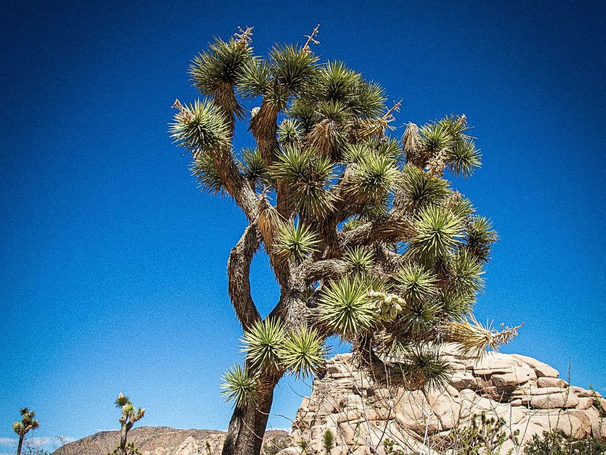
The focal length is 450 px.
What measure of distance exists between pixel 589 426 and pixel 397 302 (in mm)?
9125

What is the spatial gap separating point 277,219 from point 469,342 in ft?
9.77

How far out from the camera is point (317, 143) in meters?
6.83

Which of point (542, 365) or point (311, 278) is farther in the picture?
point (542, 365)

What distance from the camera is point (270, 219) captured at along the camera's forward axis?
20.3ft

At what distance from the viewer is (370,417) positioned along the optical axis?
1186cm

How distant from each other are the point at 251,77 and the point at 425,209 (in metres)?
3.27

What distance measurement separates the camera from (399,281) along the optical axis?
6.07 m

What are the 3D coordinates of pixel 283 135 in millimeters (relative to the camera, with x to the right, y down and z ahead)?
(-351, -1662, 8156)

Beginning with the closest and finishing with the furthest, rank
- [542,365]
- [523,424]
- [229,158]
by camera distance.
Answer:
[229,158] < [523,424] < [542,365]

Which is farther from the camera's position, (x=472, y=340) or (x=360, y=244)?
(x=360, y=244)

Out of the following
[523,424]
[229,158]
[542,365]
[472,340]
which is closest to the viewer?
[472,340]

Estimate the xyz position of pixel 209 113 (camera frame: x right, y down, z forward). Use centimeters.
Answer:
(-133, -162, 645)

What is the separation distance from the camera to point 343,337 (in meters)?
5.32

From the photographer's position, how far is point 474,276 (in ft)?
21.9

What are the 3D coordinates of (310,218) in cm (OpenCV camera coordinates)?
(11, -14, 673)

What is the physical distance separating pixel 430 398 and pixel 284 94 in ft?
30.7

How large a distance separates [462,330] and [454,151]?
10.9 ft

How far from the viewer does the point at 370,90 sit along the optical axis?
7.87 metres

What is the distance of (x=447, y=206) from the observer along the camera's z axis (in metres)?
7.25

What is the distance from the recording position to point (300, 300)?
6426mm

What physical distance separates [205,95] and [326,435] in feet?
18.4

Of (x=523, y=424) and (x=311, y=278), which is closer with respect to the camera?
(x=311, y=278)
